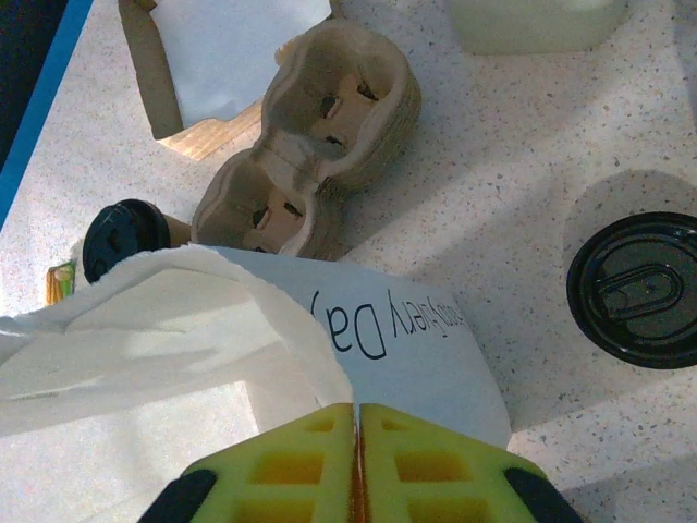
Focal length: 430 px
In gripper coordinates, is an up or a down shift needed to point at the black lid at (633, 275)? Down
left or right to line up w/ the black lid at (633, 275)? Right
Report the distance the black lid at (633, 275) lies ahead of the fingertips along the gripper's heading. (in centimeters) 16.3 cm
